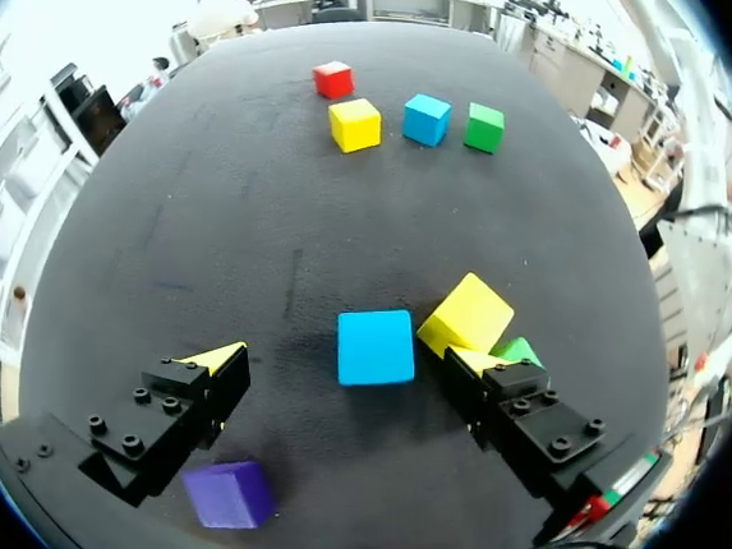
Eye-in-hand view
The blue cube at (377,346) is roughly 0.030 m across.
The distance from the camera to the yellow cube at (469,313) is 0.106 m.
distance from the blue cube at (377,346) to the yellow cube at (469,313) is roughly 0.043 m
